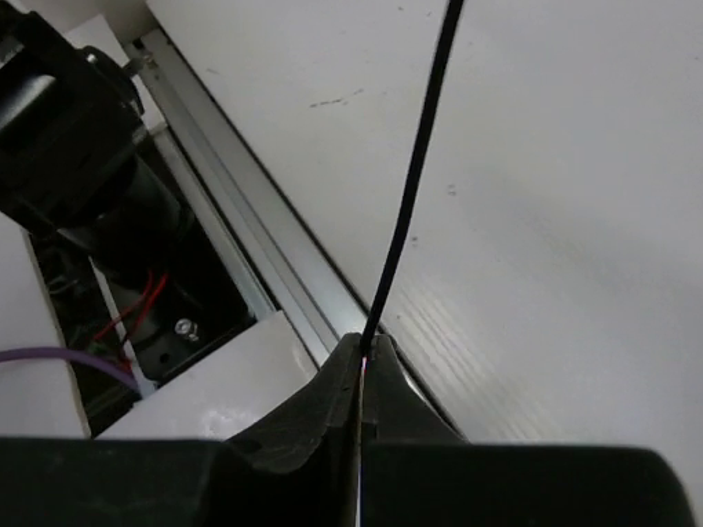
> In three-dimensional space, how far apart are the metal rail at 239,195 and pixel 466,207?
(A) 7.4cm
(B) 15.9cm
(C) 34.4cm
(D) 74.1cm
B
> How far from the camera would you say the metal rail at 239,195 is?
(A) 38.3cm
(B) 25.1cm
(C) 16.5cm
A
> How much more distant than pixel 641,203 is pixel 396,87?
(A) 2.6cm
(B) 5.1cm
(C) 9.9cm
C
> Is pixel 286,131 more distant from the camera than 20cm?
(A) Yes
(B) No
A
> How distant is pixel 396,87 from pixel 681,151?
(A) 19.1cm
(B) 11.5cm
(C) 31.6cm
A
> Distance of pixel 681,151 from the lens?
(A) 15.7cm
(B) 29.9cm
B
